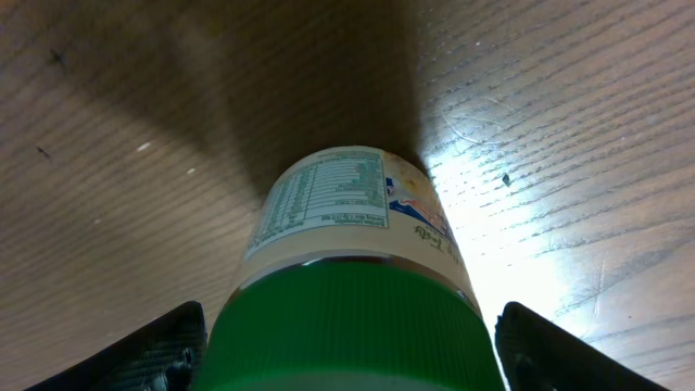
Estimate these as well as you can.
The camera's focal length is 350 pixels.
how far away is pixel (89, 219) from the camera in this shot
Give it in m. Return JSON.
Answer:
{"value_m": 0.141}
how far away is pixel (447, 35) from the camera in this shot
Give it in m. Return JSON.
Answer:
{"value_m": 0.104}
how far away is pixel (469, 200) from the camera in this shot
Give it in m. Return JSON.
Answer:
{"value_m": 0.133}
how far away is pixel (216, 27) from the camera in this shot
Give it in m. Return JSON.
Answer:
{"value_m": 0.104}
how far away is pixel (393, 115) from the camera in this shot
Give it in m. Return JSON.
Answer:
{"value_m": 0.117}
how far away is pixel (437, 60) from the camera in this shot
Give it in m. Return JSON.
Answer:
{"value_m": 0.108}
